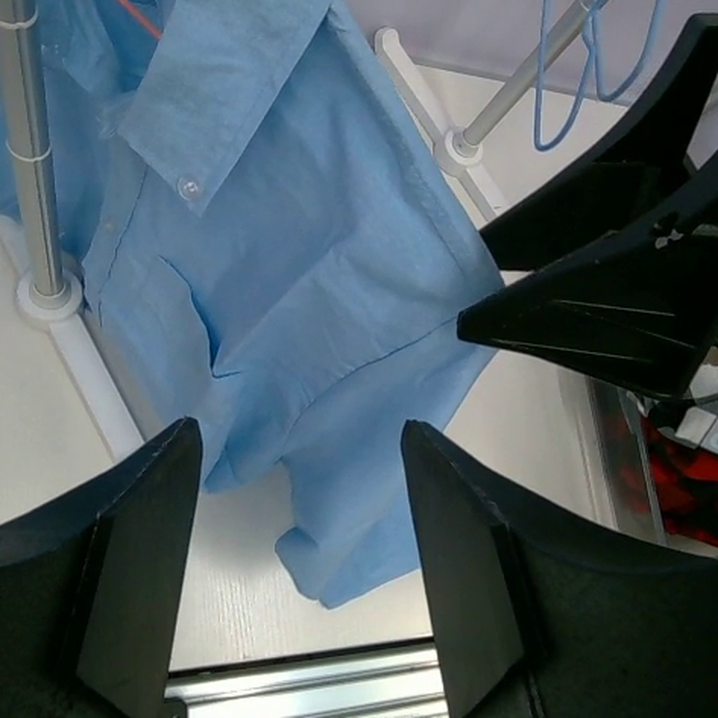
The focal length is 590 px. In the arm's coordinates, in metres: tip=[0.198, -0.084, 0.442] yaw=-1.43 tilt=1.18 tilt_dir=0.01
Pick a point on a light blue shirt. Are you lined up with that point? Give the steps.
Light blue shirt: pixel (267, 226)
Spot straight below the gripper: (160, 511)
Gap right in the image ≈ 0.017 m
Gap up in the image ≈ 0.127 m
Image right, in the arm's axes = (cos(yaw), sin(yaw)) = (cos(-1.43), sin(-1.43)) = (0.140, -0.990)
Image up, in the arm's axes = (-sin(yaw), cos(yaw)) = (0.990, 0.140)
Move = gap right * image right + gap up * image up = 0.017 * (0.140, -0.990) + 0.127 * (0.990, 0.140) = (0.128, 0.001) m
New position = tip + move = (0.198, -0.084) + (0.128, 0.001) = (0.326, -0.083) m
Distance to move = sqrt(0.128^2 + 0.001^2) = 0.128 m
Lined up (within 0.02 m)? 0.128 >= 0.02, so no
